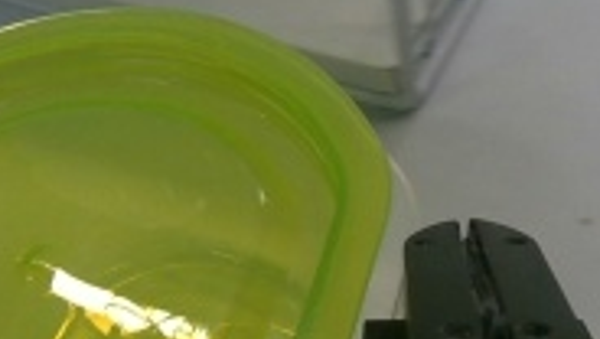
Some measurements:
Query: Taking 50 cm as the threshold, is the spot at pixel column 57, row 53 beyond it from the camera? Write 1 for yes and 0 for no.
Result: 0
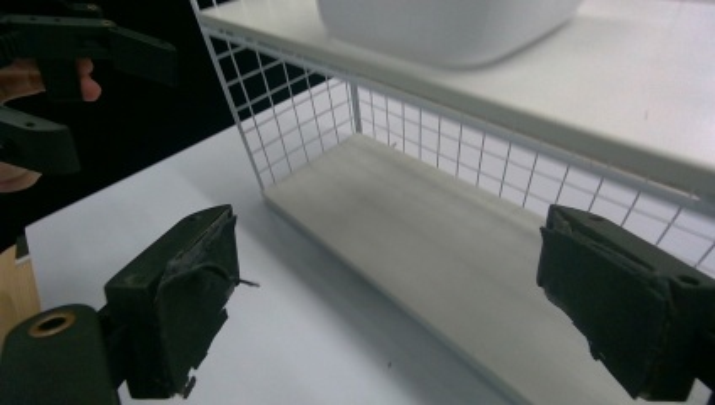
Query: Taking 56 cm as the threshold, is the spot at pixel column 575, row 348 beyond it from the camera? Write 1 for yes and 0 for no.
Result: 0
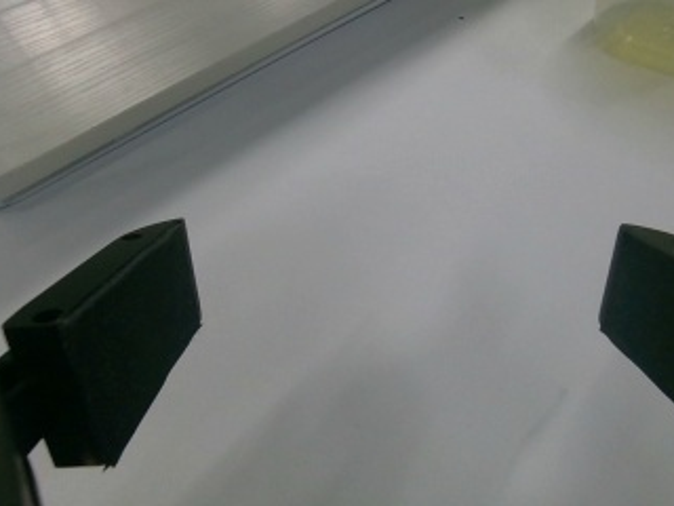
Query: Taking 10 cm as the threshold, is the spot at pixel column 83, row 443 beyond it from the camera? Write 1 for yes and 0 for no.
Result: 0
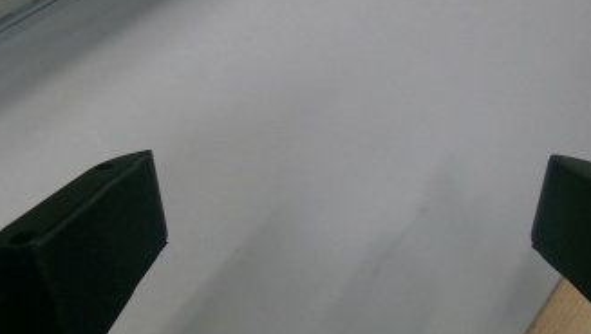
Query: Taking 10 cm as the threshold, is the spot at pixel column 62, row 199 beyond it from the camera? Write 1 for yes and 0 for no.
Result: 0
